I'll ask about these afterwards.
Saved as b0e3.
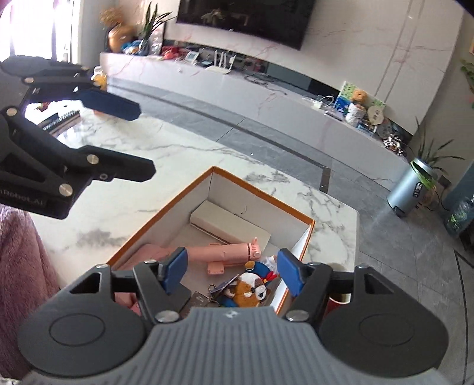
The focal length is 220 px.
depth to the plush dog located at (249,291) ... 32 cm
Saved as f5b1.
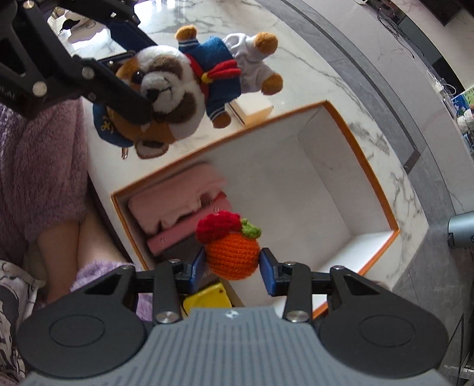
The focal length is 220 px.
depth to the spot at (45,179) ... 22 cm
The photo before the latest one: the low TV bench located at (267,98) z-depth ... 156 cm
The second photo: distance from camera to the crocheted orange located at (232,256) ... 12 cm
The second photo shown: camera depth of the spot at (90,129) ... 28 cm
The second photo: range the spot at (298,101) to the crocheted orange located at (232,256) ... 33 cm
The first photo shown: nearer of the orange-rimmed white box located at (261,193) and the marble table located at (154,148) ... the orange-rimmed white box
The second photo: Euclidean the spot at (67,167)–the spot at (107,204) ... 9 cm
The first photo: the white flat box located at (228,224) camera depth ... 41 cm
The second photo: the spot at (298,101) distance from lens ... 35 cm
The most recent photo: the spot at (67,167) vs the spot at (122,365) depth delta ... 22 cm
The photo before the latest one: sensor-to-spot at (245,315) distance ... 6 cm
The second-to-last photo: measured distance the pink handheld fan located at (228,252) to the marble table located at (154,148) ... 34 cm
